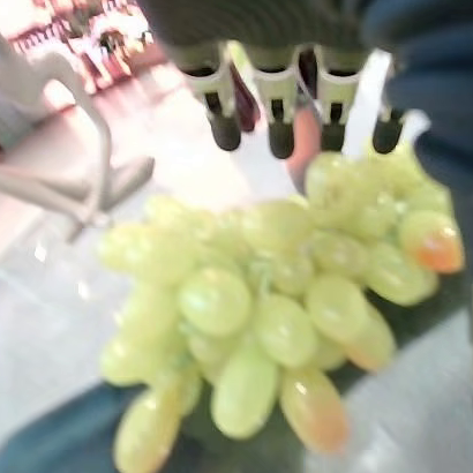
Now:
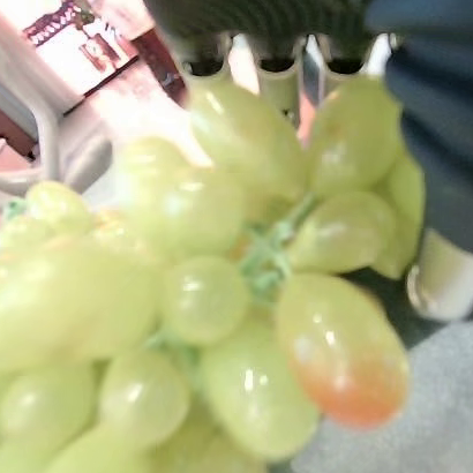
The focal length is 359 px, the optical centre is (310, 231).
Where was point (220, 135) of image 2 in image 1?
[358, 170]
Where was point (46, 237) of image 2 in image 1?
[216, 223]
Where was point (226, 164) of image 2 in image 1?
[358, 187]
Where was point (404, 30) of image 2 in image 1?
on the gripper
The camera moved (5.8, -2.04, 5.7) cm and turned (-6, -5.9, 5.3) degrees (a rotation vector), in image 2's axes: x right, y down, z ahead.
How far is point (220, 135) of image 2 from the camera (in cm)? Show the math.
Match in image 1: (358, 170)
Lens distortion: small
Without the rotation = (358, 170) rotated by (6, 5.9, -5.3) degrees = (390, 123)
Disparity in x = 390 - 220 = 170 px
Pixels from centre = 390 - 310 = 80 px
Depth = (focal length * move right - pixels from centre * move ahead) / disparity = (359 * 5.8 - 80 * 5.7) / 170 = (2082.2 - 456) / 170 = 1626.2 / 170 = 9.6 cm
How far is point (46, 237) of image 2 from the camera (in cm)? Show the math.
Match in image 1: (216, 223)
Lens distortion: small
Without the rotation = (216, 223) rotated by (6, 5.9, -5.3) degrees = (252, 193)
Disparity in x = 252 - 46 = 206 px
Pixels from centre = 252 - 310 = -58 px
Depth = (focal length * move right - pixels from centre * move ahead) / disparity = (359 * 5.8 - (-58) * 5.7) / 206 = (2082.2 - (-330.6)) / 206 = 2412.8 / 206 = 11.7 cm
